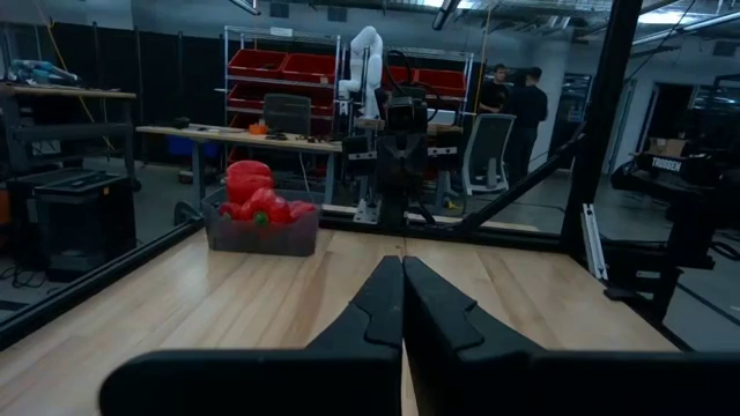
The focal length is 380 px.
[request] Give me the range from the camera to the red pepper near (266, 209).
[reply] Roughly 23.9in from the viewpoint.
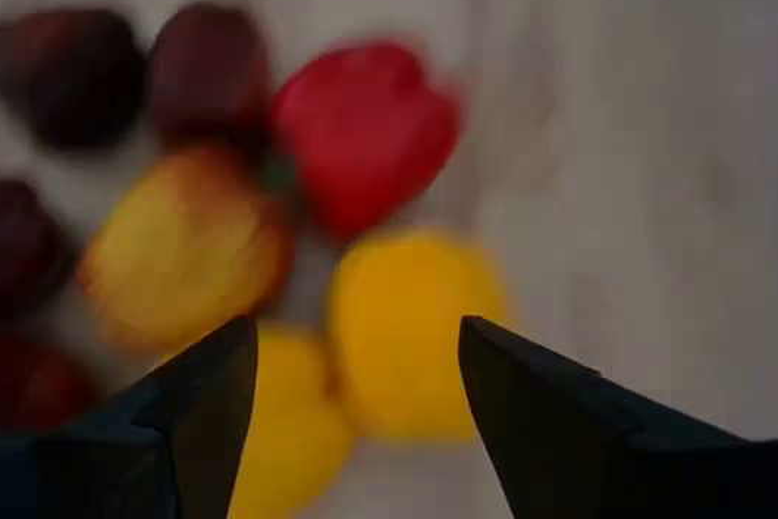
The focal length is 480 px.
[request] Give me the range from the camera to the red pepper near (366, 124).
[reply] Roughly 7.2in from the viewpoint.
